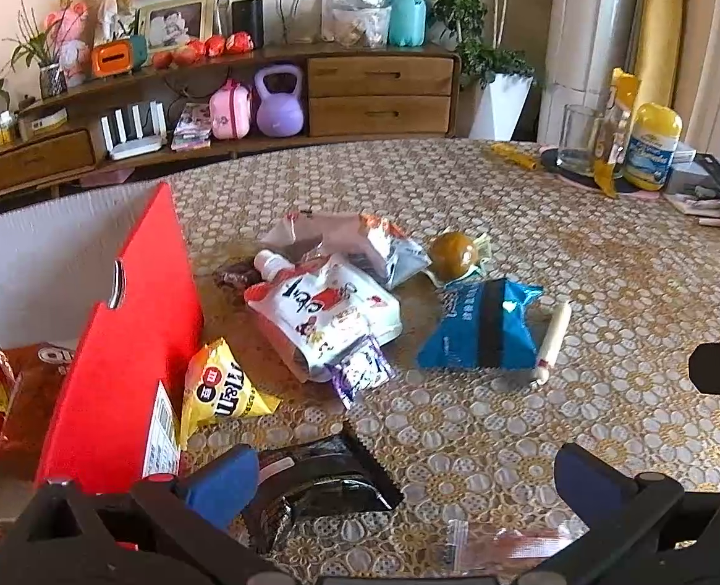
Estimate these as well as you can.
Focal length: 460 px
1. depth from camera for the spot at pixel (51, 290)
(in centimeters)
27.3 cm
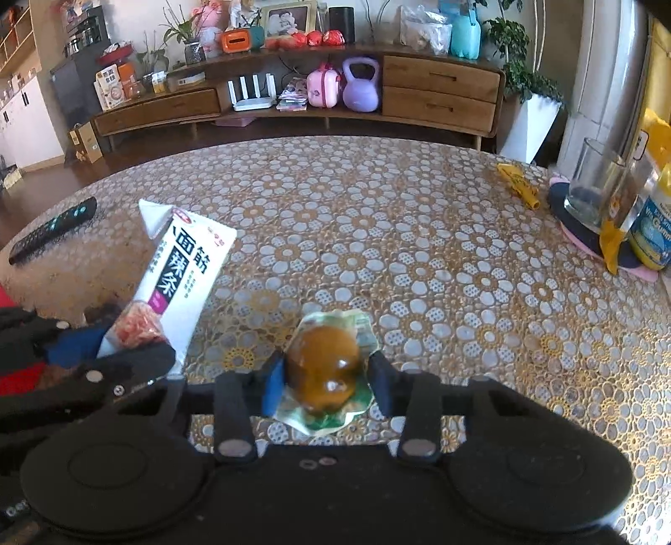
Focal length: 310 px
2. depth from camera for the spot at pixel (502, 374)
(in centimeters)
15.8 cm
